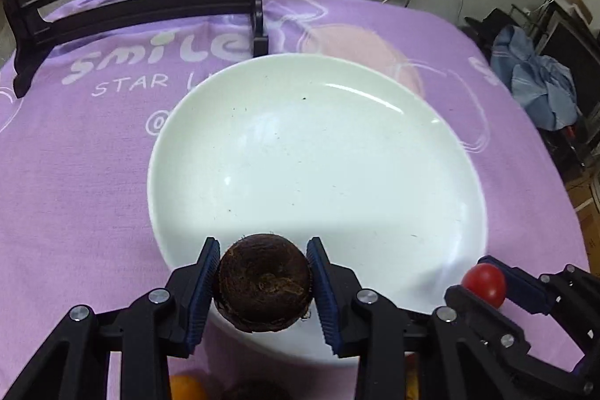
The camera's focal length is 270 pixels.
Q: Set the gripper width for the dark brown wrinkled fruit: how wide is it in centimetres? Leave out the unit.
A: 3.8
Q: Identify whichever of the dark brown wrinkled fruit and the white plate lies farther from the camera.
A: white plate
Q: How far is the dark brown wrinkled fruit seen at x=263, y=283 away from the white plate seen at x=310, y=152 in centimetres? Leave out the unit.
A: 13.8
